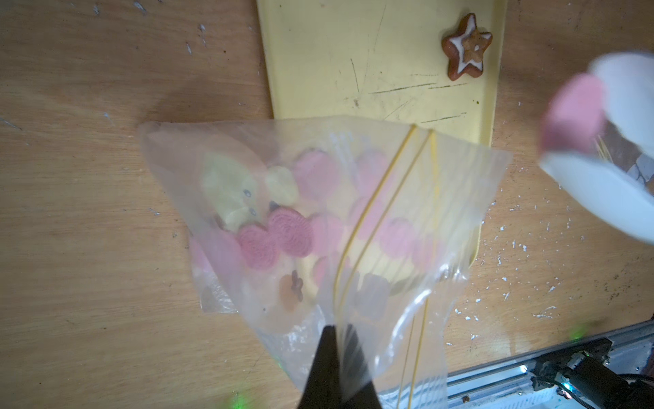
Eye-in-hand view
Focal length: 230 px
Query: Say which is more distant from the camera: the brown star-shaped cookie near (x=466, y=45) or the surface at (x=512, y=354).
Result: The surface at (x=512, y=354) is deeper.
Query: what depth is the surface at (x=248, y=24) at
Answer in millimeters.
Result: Estimated at 171 mm.
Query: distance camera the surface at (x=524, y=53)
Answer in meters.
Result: The camera is 0.247 m from the surface at (x=524, y=53).
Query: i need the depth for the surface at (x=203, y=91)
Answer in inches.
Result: It's roughly 6.9 in from the lens.
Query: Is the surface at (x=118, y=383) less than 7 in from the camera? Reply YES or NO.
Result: NO
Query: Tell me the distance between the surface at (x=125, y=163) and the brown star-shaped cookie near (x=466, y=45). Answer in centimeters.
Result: Roughly 30.9 cm in a straight line.
